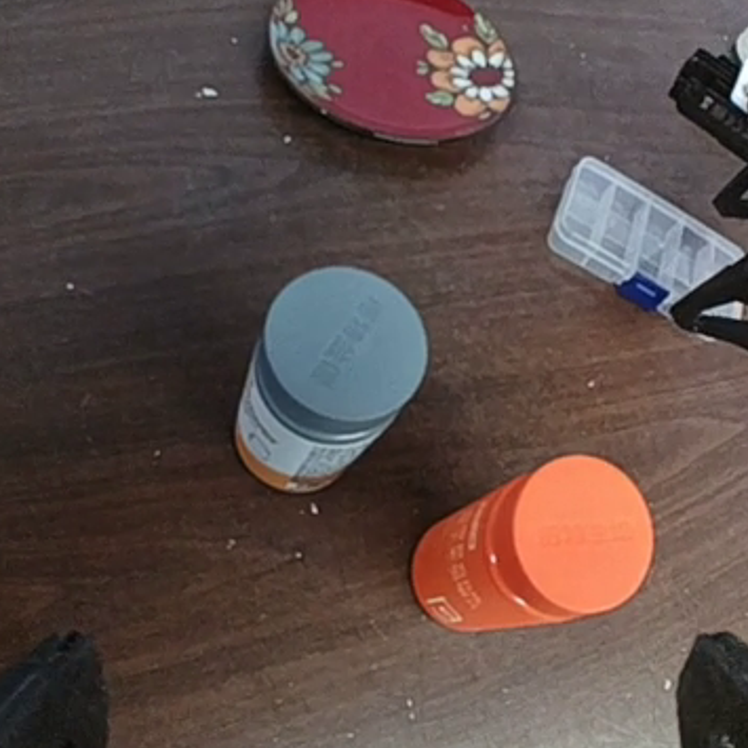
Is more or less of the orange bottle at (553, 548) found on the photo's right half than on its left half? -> more
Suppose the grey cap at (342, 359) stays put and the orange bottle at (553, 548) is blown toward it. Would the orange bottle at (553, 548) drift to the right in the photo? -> no
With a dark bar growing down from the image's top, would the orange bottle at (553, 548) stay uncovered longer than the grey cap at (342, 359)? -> yes
